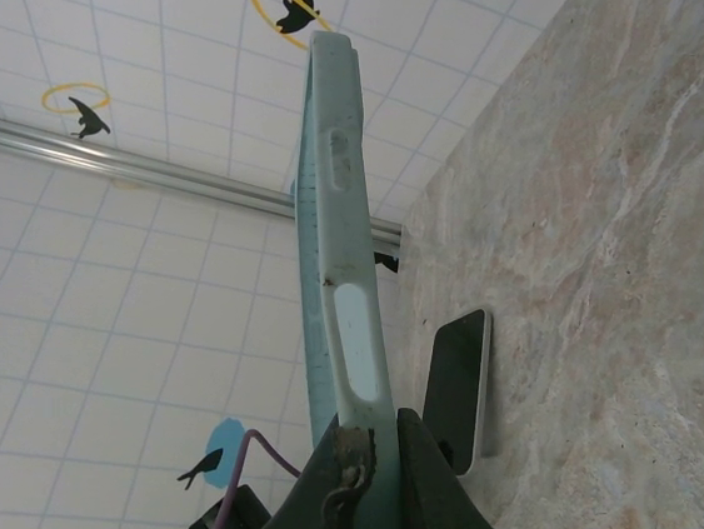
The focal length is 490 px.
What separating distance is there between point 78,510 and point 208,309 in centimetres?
28.0

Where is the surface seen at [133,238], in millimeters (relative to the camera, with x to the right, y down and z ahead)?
(-317, -38, 717)

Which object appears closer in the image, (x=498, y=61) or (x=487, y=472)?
(x=487, y=472)

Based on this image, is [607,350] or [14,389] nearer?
[607,350]

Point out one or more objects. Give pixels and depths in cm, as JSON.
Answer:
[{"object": "pale blue phone case", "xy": [339, 208], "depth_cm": 9.5}]

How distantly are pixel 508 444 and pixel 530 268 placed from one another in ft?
0.451

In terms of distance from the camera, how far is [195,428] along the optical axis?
63.8cm

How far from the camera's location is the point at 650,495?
237 mm

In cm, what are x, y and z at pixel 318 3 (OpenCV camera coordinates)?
(-3.4, -26.5, 49.1)

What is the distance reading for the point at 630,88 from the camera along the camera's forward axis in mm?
321

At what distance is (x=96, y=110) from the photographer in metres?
0.667

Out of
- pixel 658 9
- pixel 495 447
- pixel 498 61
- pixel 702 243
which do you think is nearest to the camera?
pixel 702 243

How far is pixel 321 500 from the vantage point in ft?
0.204

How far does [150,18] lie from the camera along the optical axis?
530 mm

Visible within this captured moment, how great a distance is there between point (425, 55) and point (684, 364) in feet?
1.351

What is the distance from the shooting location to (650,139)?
292 millimetres

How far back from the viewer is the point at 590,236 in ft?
1.072

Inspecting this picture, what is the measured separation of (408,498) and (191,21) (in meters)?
0.574
